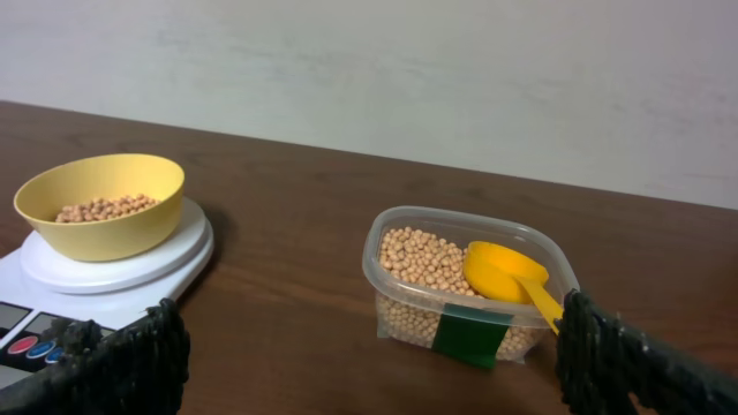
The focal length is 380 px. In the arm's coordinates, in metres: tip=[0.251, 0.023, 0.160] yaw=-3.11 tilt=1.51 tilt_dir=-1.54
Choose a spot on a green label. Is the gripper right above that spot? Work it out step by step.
Green label: pixel (467, 336)
Where the gripper would land: below the image
Gap right in the image ≈ 0.082 m
Gap up in the image ≈ 0.125 m
Image right, in the arm's axes = (cos(yaw), sin(yaw)) = (cos(-3.11), sin(-3.11)) = (-1.000, -0.032)
Image up, in the arm's axes = (-sin(yaw), cos(yaw)) = (0.032, -1.000)
Move = gap right · image right + gap up · image up = 0.082 · (-1.000, -0.032) + 0.125 · (0.032, -1.000) = (-0.078, -0.128) m
New position = tip + move = (0.251, 0.023) + (-0.078, -0.128) = (0.173, -0.105) m
Distance to move = √((-0.078)² + (-0.128)²) = 0.150 m
Lined up (within 0.02 m)? 0.150 ≥ 0.02, so no
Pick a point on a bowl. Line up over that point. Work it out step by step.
Bowl: pixel (102, 205)
Where the gripper would land: below the image
Gap right in the image ≈ -0.229 m
Gap up in the image ≈ 0.220 m
Image right, in the arm's axes = (cos(yaw), sin(yaw)) = (cos(-3.11), sin(-3.11)) = (-1.000, -0.032)
Image up, in the arm's axes = (-sin(yaw), cos(yaw)) = (0.032, -1.000)
Move = gap right · image right + gap up · image up = -0.229 · (-1.000, -0.032) + 0.220 · (0.032, -1.000) = (0.236, -0.213) m
New position = tip + move = (0.251, 0.023) + (0.236, -0.213) = (0.487, -0.190) m
Distance to move = √(0.236² + (-0.213)²) = 0.318 m
Lined up already (within 0.02 m)? 0.318 ≥ 0.02, so no
